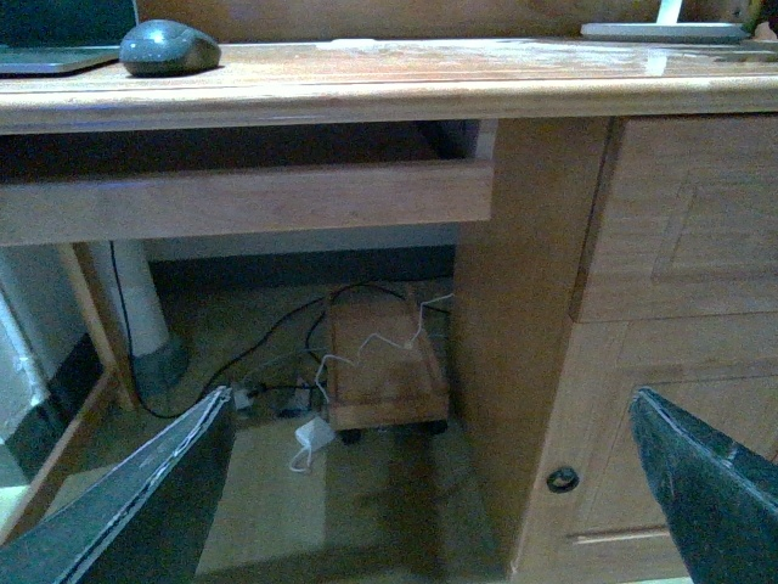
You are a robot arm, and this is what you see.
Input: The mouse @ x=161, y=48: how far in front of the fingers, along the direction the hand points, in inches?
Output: I'd say 13.6 in.
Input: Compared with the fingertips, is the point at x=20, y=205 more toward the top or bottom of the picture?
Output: The point at x=20, y=205 is closer to the top edge than the fingertips.
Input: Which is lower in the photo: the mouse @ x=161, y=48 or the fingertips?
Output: The fingertips are lower in the photo.
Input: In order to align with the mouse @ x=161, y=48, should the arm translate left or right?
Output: The answer is left.
